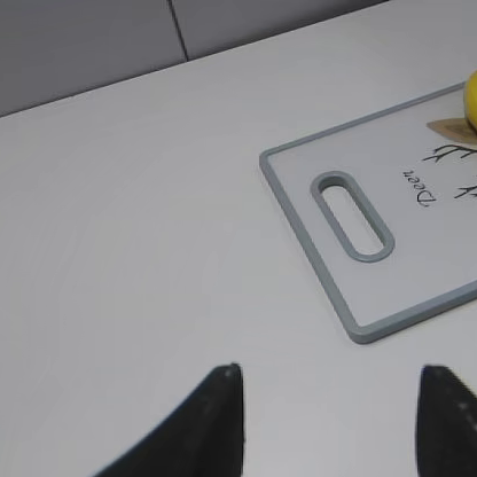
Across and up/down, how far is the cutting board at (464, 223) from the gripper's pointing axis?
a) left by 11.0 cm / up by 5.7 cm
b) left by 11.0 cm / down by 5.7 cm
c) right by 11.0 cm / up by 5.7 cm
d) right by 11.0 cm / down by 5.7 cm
d
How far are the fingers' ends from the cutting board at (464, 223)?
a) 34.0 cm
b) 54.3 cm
a
